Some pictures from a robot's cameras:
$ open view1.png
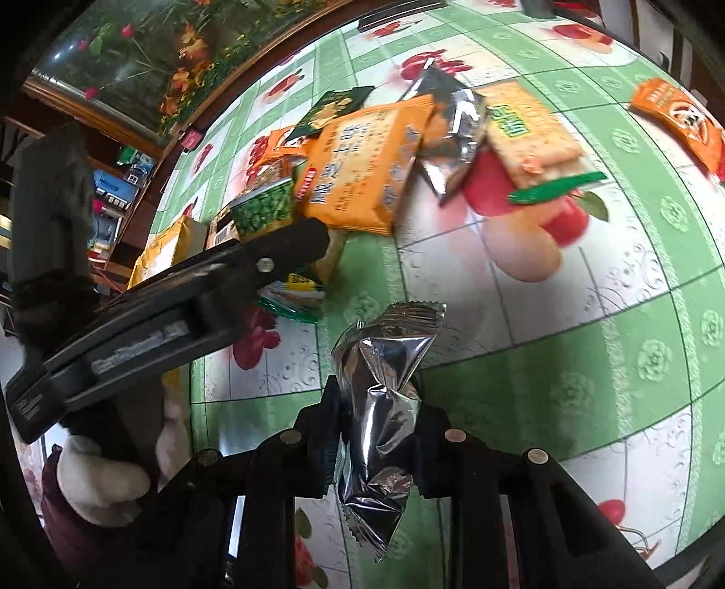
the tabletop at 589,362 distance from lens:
4 inches.
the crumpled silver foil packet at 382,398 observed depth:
4 inches.
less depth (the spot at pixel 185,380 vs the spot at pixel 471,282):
The spot at pixel 471,282.
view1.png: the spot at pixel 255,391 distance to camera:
7 inches.
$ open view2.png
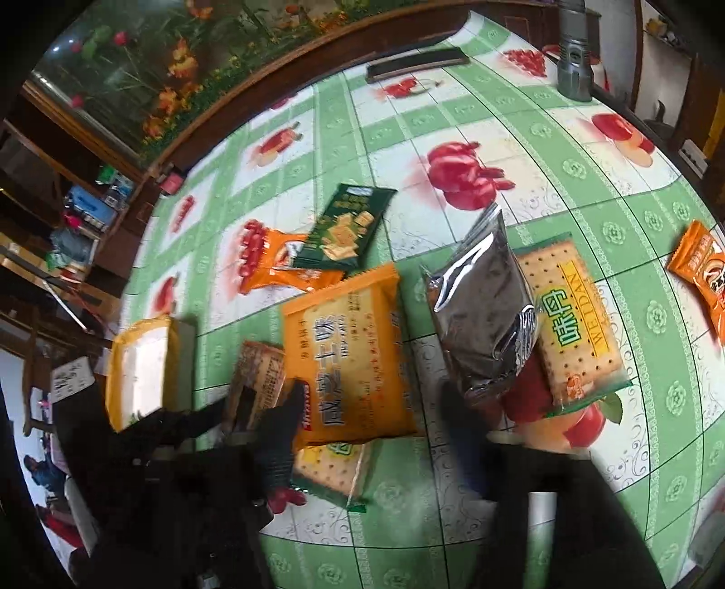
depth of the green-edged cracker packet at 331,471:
6 inches.
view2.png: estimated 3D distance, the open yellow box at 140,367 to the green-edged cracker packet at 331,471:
13 inches.
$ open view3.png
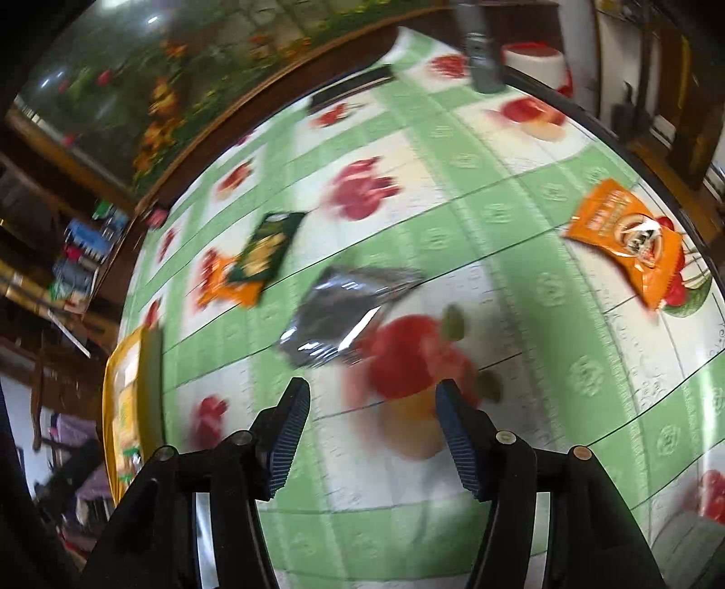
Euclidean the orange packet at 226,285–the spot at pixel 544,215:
11 inches.
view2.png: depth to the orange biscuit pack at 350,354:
6 inches.
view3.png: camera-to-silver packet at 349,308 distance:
8 inches.
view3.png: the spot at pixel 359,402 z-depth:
7 inches.
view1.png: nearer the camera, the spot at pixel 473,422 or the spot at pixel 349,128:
The spot at pixel 473,422.
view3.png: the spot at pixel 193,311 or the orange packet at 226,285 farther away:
The spot at pixel 193,311.
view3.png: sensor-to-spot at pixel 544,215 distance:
6 inches.
